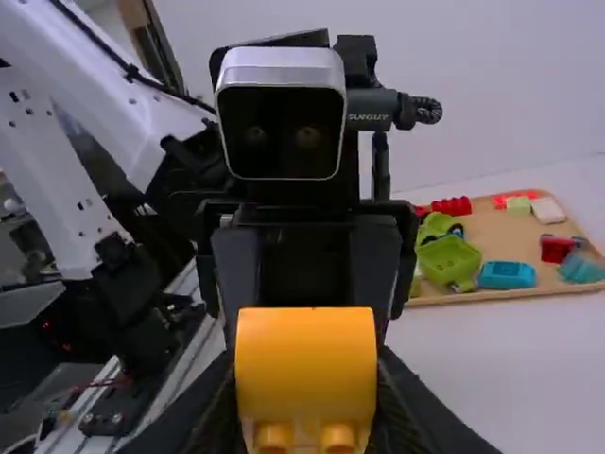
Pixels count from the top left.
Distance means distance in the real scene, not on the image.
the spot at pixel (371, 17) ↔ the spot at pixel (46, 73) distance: 56.8 cm
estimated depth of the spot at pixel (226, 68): 11.9 cm
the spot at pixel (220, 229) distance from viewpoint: 15.0 cm
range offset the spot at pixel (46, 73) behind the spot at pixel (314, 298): 10.1 cm
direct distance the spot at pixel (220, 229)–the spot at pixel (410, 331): 35.7 cm
